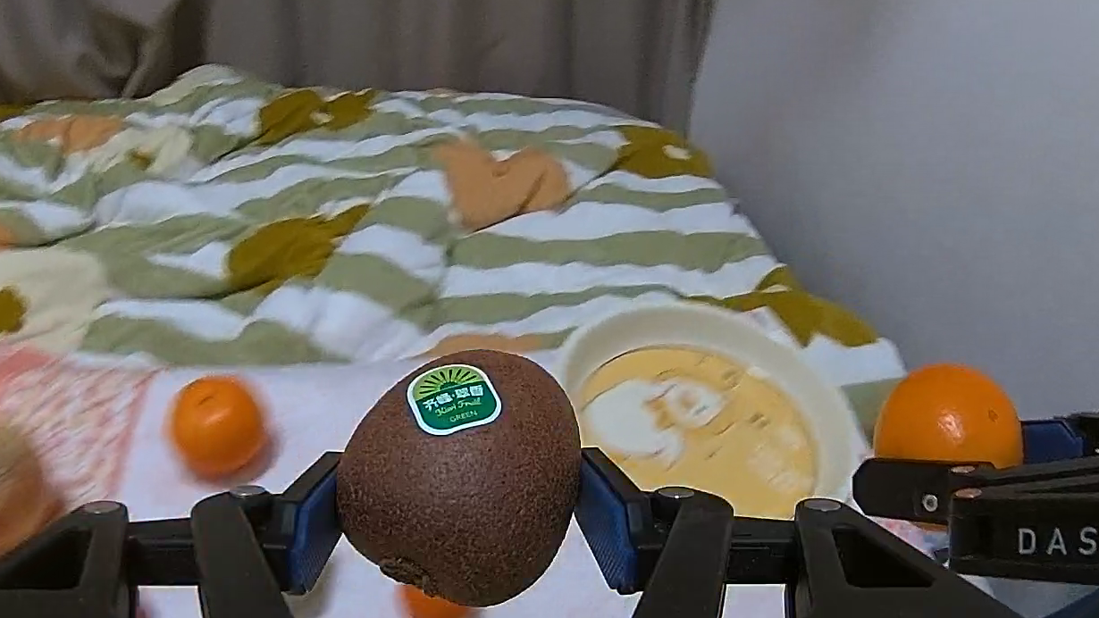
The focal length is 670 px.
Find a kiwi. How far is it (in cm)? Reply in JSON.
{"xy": [457, 492], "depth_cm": 12.1}
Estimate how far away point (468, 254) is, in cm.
89.4
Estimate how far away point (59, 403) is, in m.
0.380
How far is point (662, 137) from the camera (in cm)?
120.7
